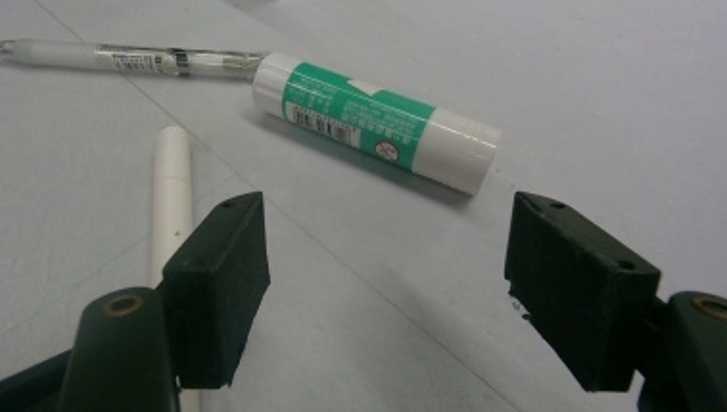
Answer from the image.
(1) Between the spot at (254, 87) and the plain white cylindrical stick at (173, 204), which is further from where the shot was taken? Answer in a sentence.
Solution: As for the plain white cylindrical stick at (173, 204) and the spot at (254, 87), the farther away is the spot at (254, 87).
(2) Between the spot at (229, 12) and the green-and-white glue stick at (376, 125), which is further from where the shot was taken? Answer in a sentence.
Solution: As for the green-and-white glue stick at (376, 125) and the spot at (229, 12), the farther away is the spot at (229, 12).
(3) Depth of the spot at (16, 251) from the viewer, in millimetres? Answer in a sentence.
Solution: Looking through the camera, the spot at (16, 251) is about 136 mm away.
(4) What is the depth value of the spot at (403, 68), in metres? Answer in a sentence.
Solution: In this image, the depth of the spot at (403, 68) is roughly 0.206 m.
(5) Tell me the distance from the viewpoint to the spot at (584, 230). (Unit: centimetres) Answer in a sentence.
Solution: The z-distance from the camera to the spot at (584, 230) is 8.0 cm.
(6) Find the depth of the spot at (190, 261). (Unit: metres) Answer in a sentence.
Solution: The spot at (190, 261) appears at a camera distance of 0.068 m.
